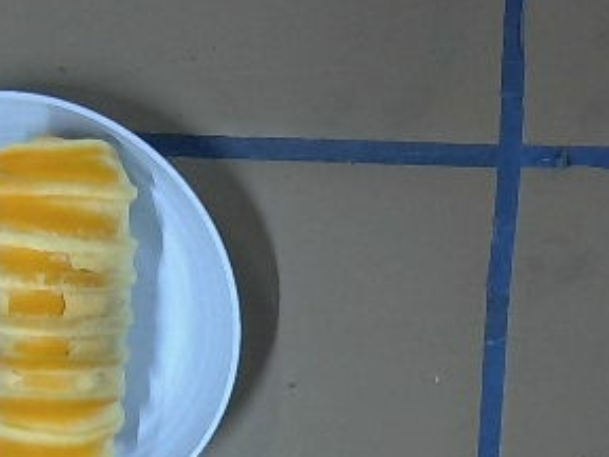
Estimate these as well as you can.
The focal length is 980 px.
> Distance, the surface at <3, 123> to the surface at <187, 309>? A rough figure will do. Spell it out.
Four inches
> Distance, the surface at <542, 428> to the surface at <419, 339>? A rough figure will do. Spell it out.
Three inches
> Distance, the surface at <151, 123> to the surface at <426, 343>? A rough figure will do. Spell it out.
Six inches
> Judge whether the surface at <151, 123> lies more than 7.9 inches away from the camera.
Yes
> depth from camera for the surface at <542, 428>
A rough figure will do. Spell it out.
Eighteen inches
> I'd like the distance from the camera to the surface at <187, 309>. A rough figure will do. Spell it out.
Eighteen inches
